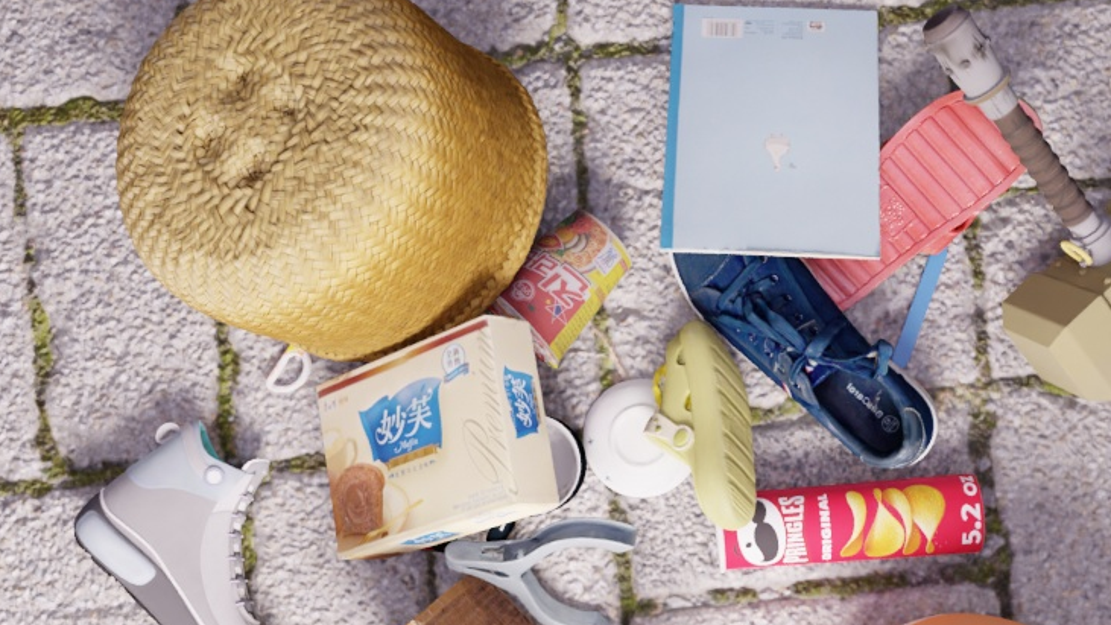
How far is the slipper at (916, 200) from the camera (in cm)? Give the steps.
Edges: (820, 284), (994, 122)
Physical size across the view ≈ 20.4 cm
Apparent size = √((994 − 820)² + (284 − 122)²) = 238 px
Focal length ≈ 1390 px
Distance = focal length × physical size ÷ apparent size = 1390 × 20.4 ÷ 238 = 119.1 cm
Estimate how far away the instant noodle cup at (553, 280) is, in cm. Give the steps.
Edges: (619, 239), (536, 352)
Physical size across the view ≈ 11.9 cm
Apparent size = √((619 − 536)² + (352 − 239)²) = 140 px
Distance = focal length × physical size ÷ apparent size = 1390 × 11.9 ÷ 140 = 118.2 cm
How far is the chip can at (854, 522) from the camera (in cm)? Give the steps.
Edges: (720, 532), (984, 512)
Physical size across the view ≈ 22.5 cm
Apparent size = √((984 − 720)² + (532 − 512)²) = 265 px
Distance = focal length × physical size ÷ apparent size = 1390 × 22.5 ÷ 265 = 118.0 cm
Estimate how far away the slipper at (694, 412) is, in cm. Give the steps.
Edges: (700, 320), (717, 527)
Physical size across the view ≈ 17.4 cm
Apparent size = √((717 − 700)² + (527 − 320)²) = 208 px
Distance = focal length × physical size ÷ apparent size = 1390 × 17.4 ÷ 208 = 116.3 cm
